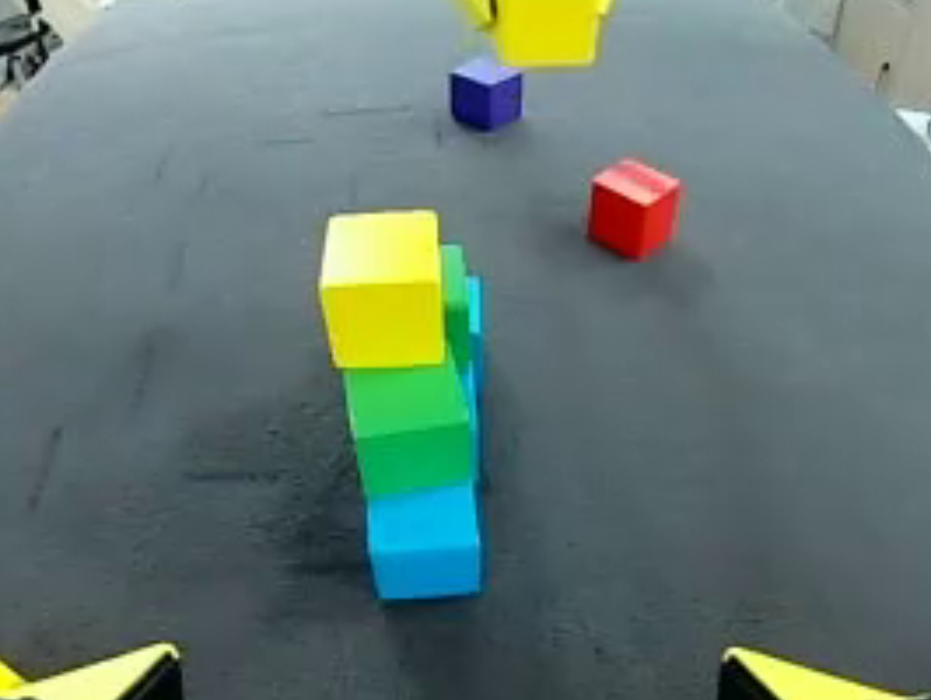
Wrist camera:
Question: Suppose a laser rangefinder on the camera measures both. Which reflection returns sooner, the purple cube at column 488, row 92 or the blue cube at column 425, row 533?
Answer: The blue cube

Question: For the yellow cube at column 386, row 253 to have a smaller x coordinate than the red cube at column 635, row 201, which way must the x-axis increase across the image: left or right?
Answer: Right

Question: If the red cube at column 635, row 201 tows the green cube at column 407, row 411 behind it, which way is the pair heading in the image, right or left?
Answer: Right

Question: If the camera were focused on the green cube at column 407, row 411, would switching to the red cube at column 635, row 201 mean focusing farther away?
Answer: Yes

